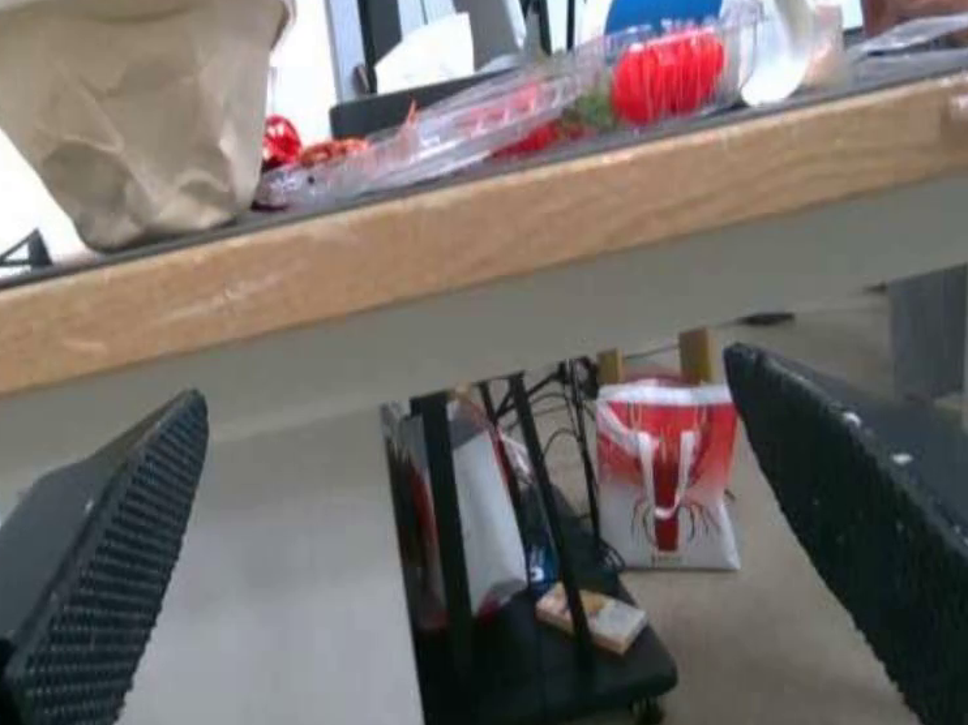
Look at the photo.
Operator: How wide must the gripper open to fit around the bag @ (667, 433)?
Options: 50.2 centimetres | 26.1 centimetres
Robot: 26.1 centimetres
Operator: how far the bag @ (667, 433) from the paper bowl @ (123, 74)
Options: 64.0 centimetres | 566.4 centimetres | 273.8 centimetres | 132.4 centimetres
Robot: 132.4 centimetres
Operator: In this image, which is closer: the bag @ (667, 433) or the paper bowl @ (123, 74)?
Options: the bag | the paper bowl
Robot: the paper bowl
